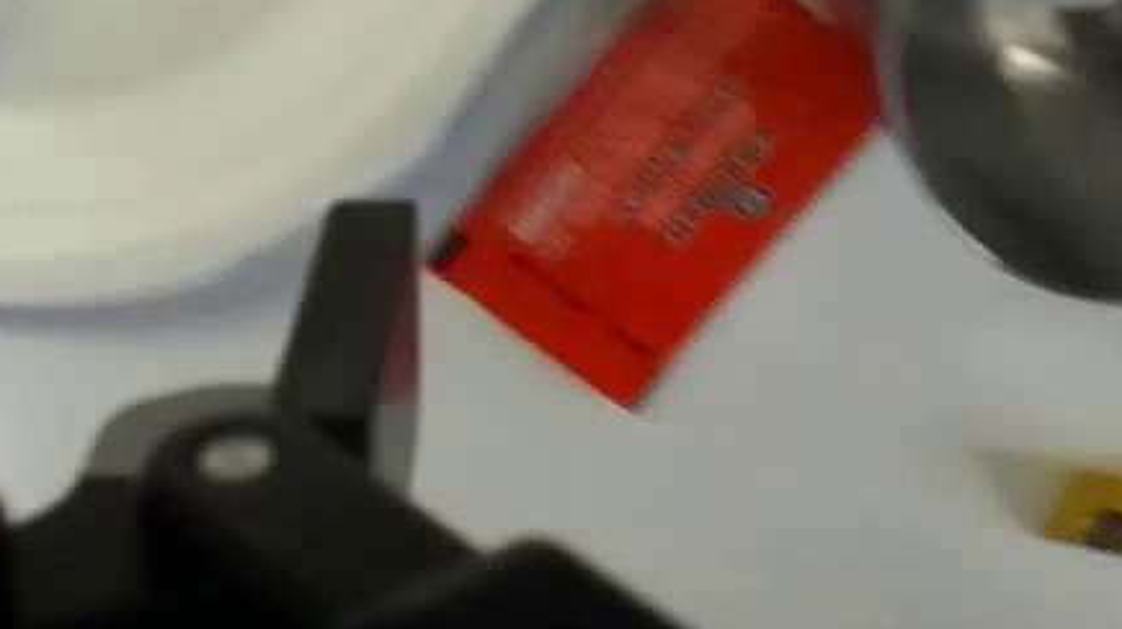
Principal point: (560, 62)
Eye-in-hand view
Operator: Where is the red packet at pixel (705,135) located with respect to the camera? Answer as x, y, z in centimeters, with axes x right, y down, z forward.
Robot: (2.5, 1.3, 33.9)
